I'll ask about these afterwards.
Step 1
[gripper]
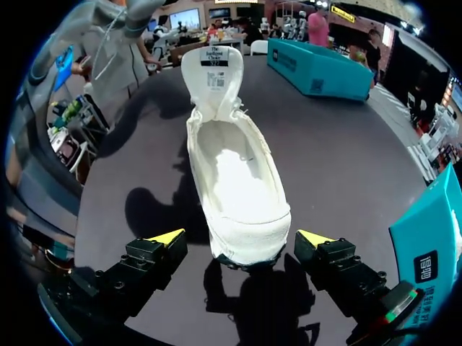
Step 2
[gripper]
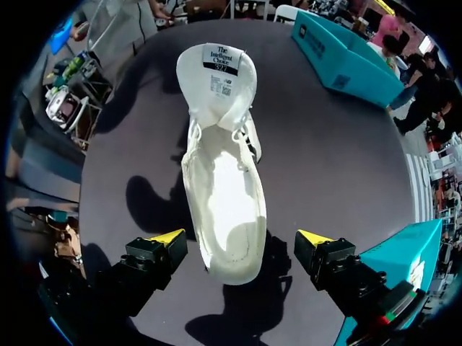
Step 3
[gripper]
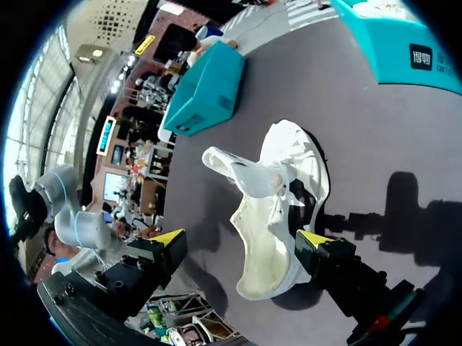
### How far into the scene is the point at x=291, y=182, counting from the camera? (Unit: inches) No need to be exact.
8 in

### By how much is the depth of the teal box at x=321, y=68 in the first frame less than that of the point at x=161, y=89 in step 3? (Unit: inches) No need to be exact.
124 in

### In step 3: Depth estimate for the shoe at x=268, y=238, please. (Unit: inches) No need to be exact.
7 in

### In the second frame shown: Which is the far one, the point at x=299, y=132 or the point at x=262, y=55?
the point at x=262, y=55

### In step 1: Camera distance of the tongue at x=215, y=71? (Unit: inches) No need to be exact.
6 in

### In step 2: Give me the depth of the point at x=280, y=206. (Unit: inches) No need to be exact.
9 in

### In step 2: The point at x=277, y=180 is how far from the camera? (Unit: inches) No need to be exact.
10 in

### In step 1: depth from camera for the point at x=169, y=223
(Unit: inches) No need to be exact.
8 in

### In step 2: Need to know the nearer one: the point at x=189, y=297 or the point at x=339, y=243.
the point at x=339, y=243

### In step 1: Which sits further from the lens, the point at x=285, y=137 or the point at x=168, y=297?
the point at x=285, y=137

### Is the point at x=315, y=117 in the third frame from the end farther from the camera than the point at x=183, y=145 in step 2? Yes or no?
yes

